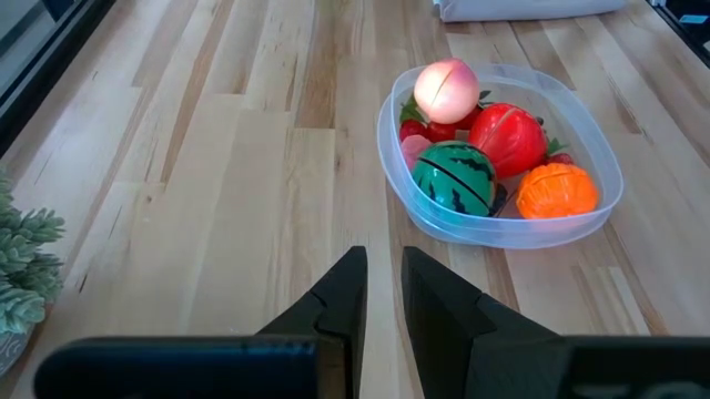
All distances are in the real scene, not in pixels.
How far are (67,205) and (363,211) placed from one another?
227mm

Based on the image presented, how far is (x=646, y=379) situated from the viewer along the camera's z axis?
37 mm

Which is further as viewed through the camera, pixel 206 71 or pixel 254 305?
pixel 206 71

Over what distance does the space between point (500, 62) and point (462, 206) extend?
0.25m

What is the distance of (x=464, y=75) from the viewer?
285 mm

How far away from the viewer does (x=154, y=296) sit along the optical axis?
238mm

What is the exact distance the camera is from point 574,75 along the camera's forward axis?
401mm

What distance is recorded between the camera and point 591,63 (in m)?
0.42

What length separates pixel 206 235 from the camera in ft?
0.87

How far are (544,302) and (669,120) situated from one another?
27.3 cm

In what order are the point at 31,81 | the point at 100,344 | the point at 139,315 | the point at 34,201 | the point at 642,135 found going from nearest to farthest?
1. the point at 100,344
2. the point at 139,315
3. the point at 34,201
4. the point at 31,81
5. the point at 642,135

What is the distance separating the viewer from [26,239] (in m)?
0.17

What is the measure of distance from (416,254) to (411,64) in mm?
344

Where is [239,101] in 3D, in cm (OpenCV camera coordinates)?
(-11.5, -9.8, 34.7)

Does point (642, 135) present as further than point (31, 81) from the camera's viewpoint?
Yes

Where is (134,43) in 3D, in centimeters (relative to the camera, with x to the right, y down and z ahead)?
(-24.5, -17.5, 39.0)

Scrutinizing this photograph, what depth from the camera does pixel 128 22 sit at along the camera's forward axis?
41.3cm

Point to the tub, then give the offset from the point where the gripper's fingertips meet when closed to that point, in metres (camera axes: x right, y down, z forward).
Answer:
[499, 232], offset (0.088, 0.001, 0.138)
